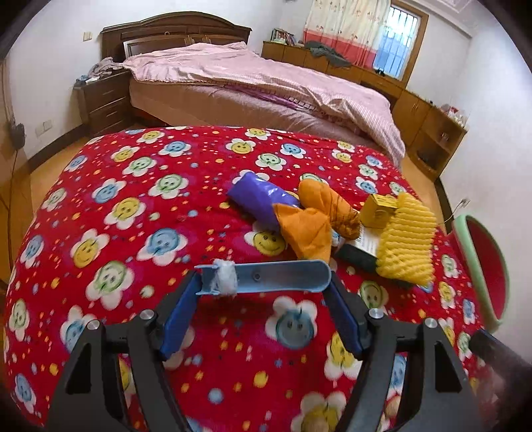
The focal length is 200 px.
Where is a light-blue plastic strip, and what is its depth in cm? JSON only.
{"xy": [266, 276], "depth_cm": 11.3}
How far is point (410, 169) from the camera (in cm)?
181.3
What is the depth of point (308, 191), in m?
0.158
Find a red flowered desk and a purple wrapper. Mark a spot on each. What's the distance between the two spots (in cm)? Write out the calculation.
Red flowered desk: pixel (140, 206), depth ≈ 16.8 cm
Purple wrapper: pixel (259, 199), depth ≈ 17.1 cm
Offset across the image ≈ 11.3 cm
Depth offset = 17.1 − 16.8 = 0.3 cm
Total distance = √(offset across the image² + depth offset²) = √(11.3² + 0.3²) = 11.3 cm
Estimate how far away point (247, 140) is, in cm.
27.3
